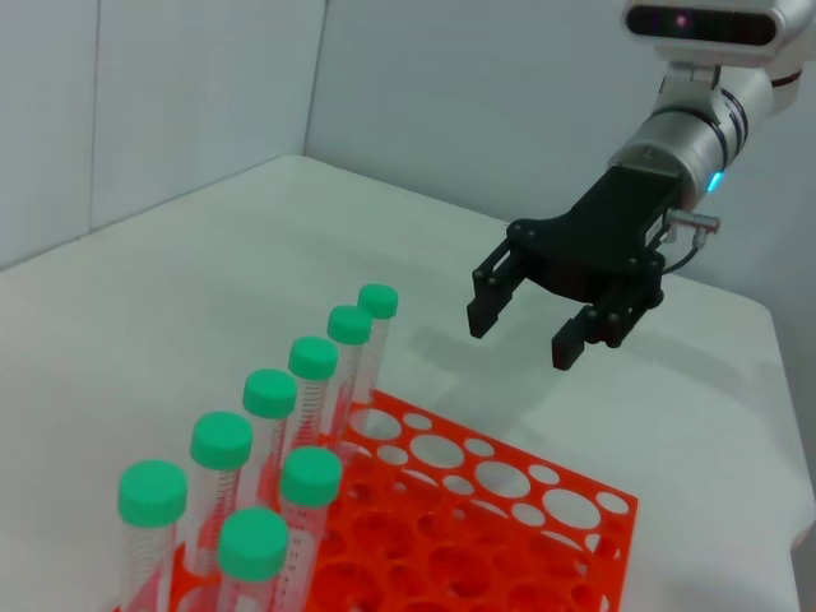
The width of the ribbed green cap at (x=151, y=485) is 0.7 inches.
